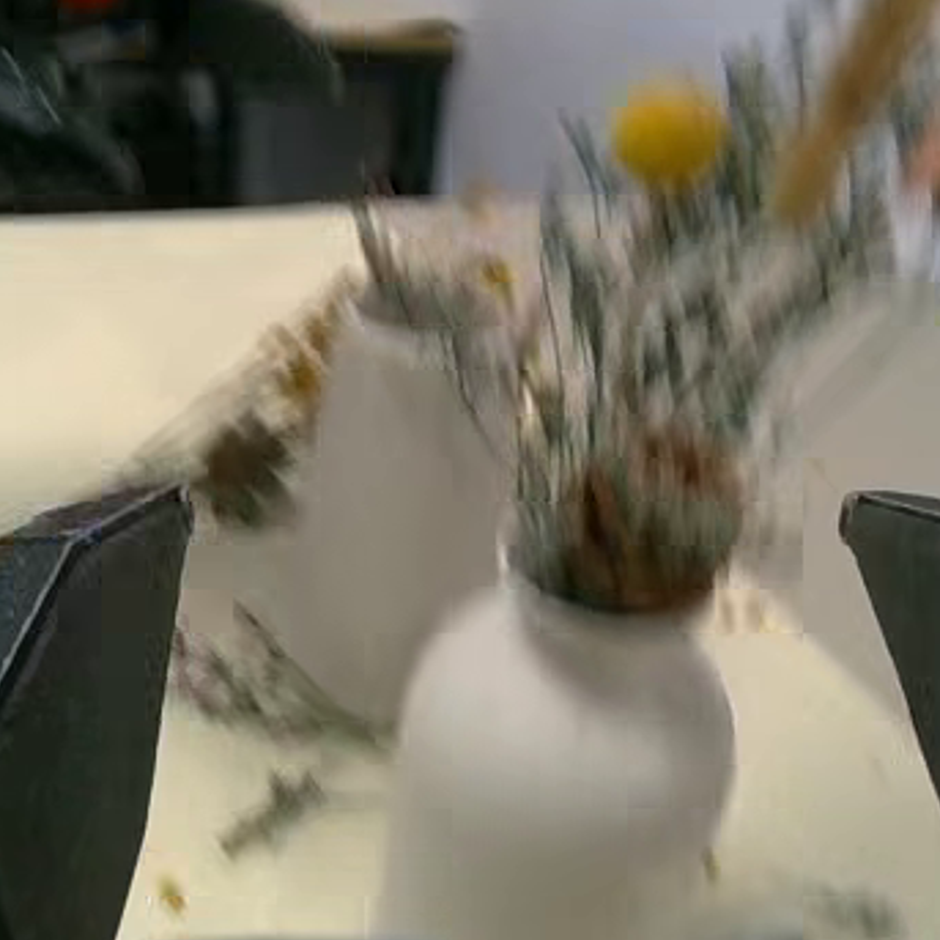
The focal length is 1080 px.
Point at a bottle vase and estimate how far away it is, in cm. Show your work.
Position in the image: (557, 798)
Opposite edges: (392, 785), (710, 845)
Apparent span = sqrt((710 - 392)^2 + (845 - 785)^2) = 324 px
True span: about 7.2 cm
Distance from the camera = focal length * true span / apparent span = 1080 * 7.2 / 324 = 24.0 cm
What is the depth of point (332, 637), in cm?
34.9
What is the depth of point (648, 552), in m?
0.204
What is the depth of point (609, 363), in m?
0.221
